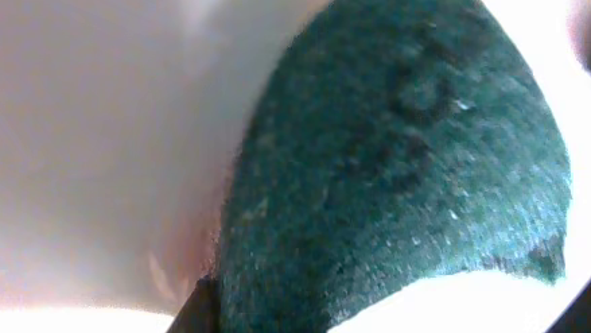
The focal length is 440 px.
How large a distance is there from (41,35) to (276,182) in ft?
0.152

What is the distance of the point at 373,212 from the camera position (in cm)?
8.4

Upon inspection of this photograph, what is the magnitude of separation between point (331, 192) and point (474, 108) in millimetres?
34

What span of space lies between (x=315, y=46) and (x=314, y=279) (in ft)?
0.142

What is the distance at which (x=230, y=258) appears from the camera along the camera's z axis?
3.27 inches

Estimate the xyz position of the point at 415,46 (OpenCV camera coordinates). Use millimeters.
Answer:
(23, -23, 86)

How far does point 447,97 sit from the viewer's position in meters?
0.089

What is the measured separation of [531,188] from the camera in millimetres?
101

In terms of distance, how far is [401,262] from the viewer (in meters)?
0.085

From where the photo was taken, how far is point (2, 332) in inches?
3.07

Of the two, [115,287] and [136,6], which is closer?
[136,6]

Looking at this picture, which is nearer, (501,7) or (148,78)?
(148,78)

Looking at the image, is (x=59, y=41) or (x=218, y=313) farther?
(x=218, y=313)

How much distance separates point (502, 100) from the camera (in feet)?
0.313

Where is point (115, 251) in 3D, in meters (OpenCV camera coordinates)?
(-0.034, 0.016, 0.080)

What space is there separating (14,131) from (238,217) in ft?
0.135

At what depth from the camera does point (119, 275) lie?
3.28 inches

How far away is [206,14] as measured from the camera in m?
0.068

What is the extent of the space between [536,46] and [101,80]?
8.7 centimetres

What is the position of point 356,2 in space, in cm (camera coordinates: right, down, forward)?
(1.1, -3.1, 8.4)
